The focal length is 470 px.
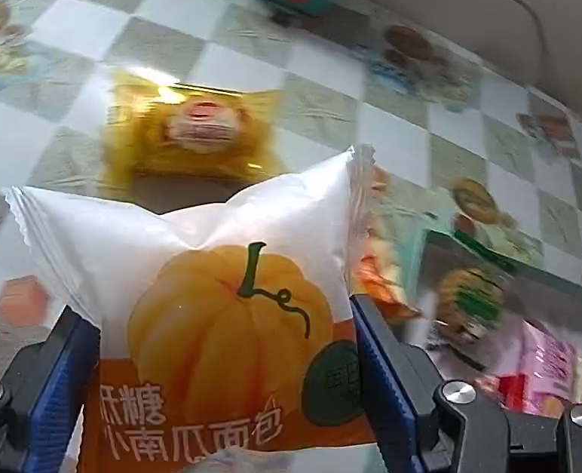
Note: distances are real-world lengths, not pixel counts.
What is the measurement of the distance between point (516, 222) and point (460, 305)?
14.2 centimetres

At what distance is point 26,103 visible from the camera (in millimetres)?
265

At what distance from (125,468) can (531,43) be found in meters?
0.538

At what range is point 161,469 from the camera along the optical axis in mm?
94

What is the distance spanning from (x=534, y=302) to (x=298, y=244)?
0.318 metres

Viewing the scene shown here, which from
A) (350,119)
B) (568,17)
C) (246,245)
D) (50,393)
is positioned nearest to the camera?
(50,393)

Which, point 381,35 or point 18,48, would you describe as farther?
point 381,35

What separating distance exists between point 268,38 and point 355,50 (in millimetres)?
85

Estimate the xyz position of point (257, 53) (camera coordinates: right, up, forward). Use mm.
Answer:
(-25, 148, 354)

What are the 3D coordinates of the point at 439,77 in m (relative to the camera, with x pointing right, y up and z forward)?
(0.152, 0.152, 0.425)

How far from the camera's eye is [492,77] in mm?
448

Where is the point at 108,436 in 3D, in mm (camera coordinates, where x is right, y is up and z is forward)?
(-39, -46, 92)

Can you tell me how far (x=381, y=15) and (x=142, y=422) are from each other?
45.4 cm

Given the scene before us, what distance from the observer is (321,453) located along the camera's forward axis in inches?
9.76

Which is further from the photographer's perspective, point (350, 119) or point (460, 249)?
point (350, 119)

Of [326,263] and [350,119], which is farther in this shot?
[350,119]

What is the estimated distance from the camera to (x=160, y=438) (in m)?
0.093

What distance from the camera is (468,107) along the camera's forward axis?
1.386 feet

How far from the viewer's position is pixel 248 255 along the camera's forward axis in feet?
0.334

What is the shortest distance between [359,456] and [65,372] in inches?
8.62

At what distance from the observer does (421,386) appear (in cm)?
8.7

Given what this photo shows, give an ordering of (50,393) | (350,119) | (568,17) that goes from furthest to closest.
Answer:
(568,17)
(350,119)
(50,393)

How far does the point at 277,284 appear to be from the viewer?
0.102m
